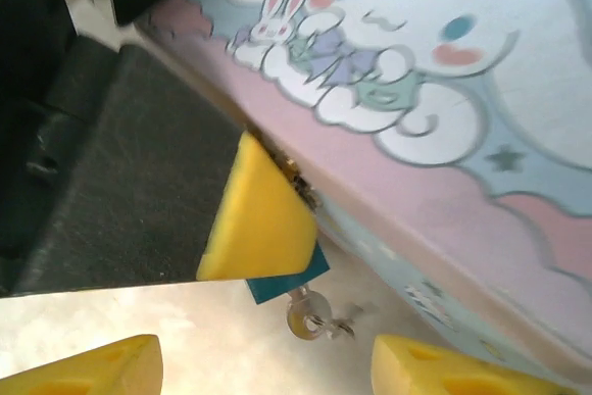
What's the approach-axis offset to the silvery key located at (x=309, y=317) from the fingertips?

0.024 m.

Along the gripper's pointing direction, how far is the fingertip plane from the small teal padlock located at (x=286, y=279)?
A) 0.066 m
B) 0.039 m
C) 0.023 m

C

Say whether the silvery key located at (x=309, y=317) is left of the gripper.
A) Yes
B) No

B

